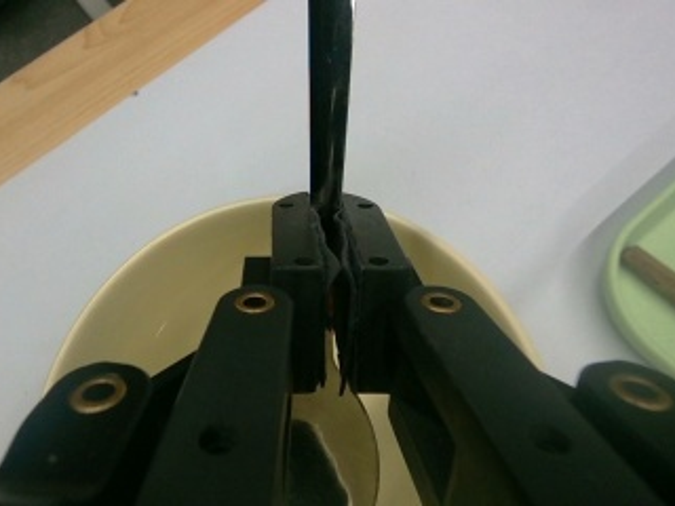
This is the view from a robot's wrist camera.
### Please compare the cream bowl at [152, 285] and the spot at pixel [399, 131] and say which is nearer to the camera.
cream bowl at [152, 285]

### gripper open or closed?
Closed, pinching a dark handle

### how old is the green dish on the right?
Can't tell its age from a photo.

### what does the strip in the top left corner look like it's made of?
It looks like light-coloured wood, going by the grain.

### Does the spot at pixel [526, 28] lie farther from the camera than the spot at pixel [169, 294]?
yes

